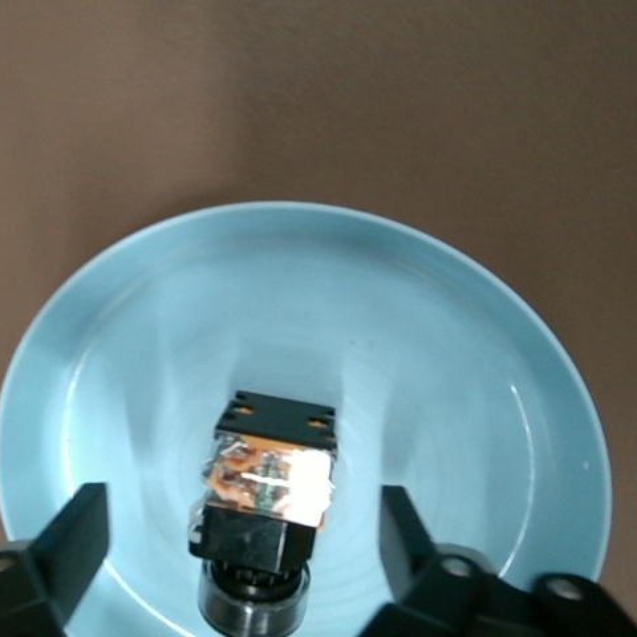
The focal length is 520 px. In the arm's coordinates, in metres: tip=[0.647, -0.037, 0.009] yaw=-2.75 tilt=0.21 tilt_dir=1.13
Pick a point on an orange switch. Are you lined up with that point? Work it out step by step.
Orange switch: pixel (266, 485)
Where the gripper would land: (243, 518)
Gap right in the image ≈ 0.010 m
Gap up in the image ≈ 0.023 m
Image right, in the arm's axes = (cos(yaw), sin(yaw)) = (cos(-2.75), sin(-2.75)) = (-0.924, -0.382)
Image up, in the arm's axes = (-sin(yaw), cos(yaw)) = (0.382, -0.924)
Move = gap right × image right + gap up × image up = 0.010 × (-0.924, -0.382) + 0.023 × (0.382, -0.924) = (0.000, -0.025) m
New position = tip + move = (0.647, -0.037) + (0.000, -0.025) = (0.647, -0.062) m
Length of the move = √(0.000² + (-0.025)²) = 0.025 m
Lined up (within 0.02 m)? 0.025 ≥ 0.02, so no
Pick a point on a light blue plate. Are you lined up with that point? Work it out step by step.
Light blue plate: pixel (299, 305)
Where the gripper would land: (243, 518)
Gap right in the image ≈ 0.017 m
Gap up in the image ≈ 0.069 m
Image right, in the arm's axes = (cos(yaw), sin(yaw)) = (cos(-2.75), sin(-2.75)) = (-0.924, -0.382)
Image up, in the arm's axes = (-sin(yaw), cos(yaw)) = (0.382, -0.924)
Move = gap right × image right + gap up × image up = 0.017 × (-0.924, -0.382) + 0.069 × (0.382, -0.924) = (0.011, -0.070) m
New position = tip + move = (0.647, -0.037) + (0.011, -0.070) = (0.658, -0.107) m
Length of the move = √(0.011² + (-0.070)²) = 0.071 m
Lined up (within 0.02 m)? 0.071 ≥ 0.02, so no
